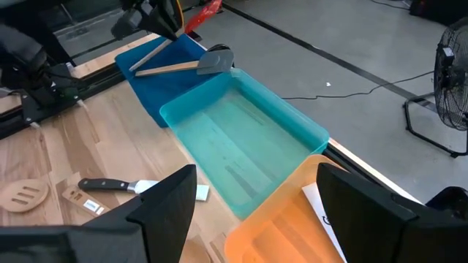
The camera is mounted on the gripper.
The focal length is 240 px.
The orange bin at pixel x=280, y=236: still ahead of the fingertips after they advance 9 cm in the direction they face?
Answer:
yes
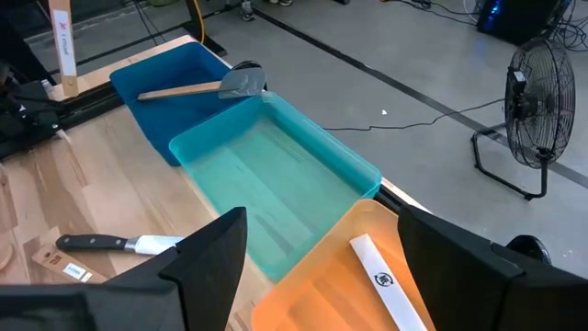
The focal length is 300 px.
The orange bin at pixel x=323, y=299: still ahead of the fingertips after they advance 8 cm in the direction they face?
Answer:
yes
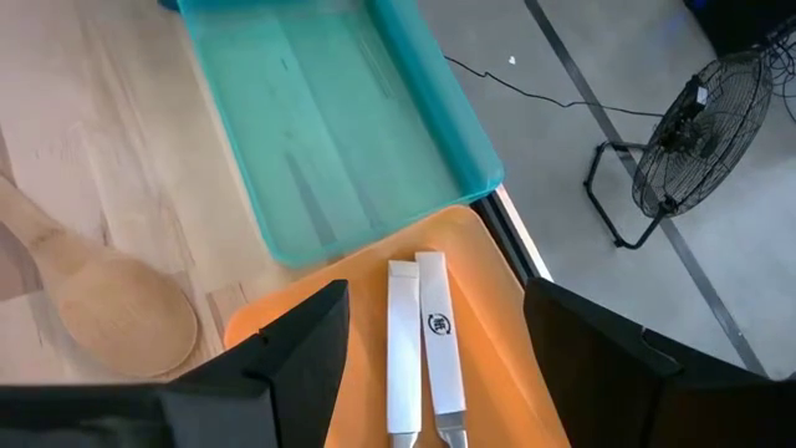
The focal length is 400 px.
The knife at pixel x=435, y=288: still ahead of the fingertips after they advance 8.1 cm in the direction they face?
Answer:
yes
